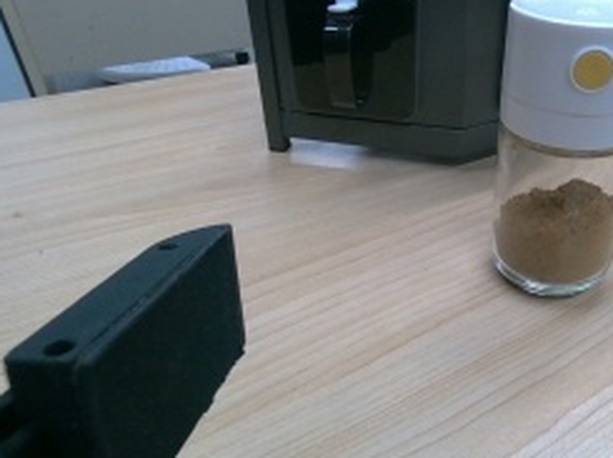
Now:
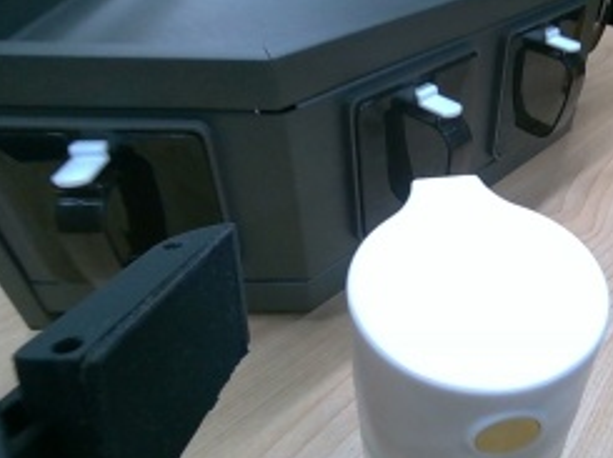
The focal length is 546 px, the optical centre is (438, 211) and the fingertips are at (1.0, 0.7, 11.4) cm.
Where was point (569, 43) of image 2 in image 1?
out of view
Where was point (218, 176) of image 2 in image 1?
[418, 29]
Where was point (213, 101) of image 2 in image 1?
out of view
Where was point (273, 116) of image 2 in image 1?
out of view
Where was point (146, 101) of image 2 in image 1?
out of view
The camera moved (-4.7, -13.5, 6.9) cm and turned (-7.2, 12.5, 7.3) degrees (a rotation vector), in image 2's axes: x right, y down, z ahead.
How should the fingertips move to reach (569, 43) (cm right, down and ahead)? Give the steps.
In image 1: out of view, so can't triangulate
Depth ≈ 32.7 cm
Right of the camera = (x − centre x) × depth ÷ focal length = (569 − 438) × 32.7 ÷ 546 = 7.8 cm
Down from the camera = (y − centre y) × depth ÷ focal length = (43 − 211) × 32.7 ÷ 546 = -10.1 cm
From the fingertips = (right, down, depth) − fingertips = (7.8, -10.1, 32.7) − (1.0, 0.7, 11.4) = (6.8, -10.8, 21.3) cm
Between the fingers? no
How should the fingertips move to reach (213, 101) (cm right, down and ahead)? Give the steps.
In image 1: out of view, so can't triangulate
Depth ≈ 21.0 cm
Right of the camera = (x − centre x) × depth ÷ focal length = (213 − 438) × 21.0 ÷ 546 = -8.7 cm
Down from the camera = (y − centre y) × depth ÷ focal length = (101 − 211) × 21.0 ÷ 546 = -4.2 cm
From the fingertips = (right, down, depth) − fingertips = (-8.7, -4.2, 21.0) − (1.0, 0.7, 11.4) = (-9.7, -4.9, 9.6) cm
Between the fingers? no
